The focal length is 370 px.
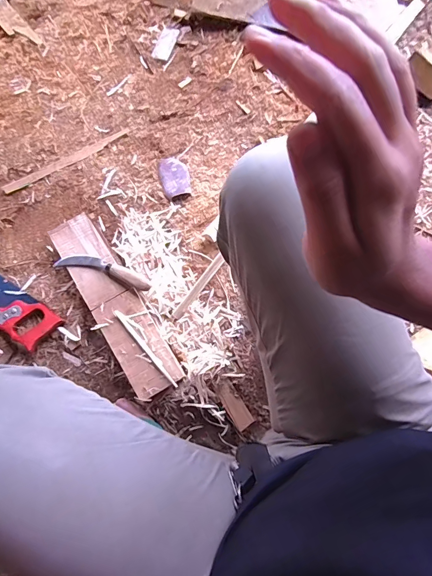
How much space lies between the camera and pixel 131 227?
32.31 inches

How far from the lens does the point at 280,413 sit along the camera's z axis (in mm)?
483

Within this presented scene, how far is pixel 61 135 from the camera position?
2.926ft

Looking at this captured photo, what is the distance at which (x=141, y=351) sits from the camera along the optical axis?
0.716 metres

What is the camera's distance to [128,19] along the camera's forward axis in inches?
38.03

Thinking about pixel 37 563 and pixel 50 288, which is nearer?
pixel 37 563

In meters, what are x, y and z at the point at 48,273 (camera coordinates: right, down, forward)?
(-0.366, -0.032, 0.814)

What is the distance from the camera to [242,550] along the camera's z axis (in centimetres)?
33.1

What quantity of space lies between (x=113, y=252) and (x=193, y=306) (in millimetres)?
213

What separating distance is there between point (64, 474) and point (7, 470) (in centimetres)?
4.7

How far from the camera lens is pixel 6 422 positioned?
0.323m

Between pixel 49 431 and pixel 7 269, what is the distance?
0.587m

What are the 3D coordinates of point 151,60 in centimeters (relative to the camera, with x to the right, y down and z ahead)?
(-16.3, -57.3, 95.4)

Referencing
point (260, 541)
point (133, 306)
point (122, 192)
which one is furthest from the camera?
point (122, 192)

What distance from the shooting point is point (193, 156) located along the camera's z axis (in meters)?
0.867

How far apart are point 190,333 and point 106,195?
37.8 centimetres

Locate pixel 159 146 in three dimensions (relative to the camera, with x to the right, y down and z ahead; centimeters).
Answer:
(-13.3, -32.9, 87.7)

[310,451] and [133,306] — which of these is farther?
[133,306]

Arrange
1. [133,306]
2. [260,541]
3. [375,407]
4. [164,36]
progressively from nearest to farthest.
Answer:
[260,541] → [375,407] → [133,306] → [164,36]

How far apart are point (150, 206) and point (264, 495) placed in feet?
2.086

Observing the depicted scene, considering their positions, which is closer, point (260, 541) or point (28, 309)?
point (260, 541)

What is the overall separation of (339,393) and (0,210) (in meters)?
0.818

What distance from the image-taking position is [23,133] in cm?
88.7
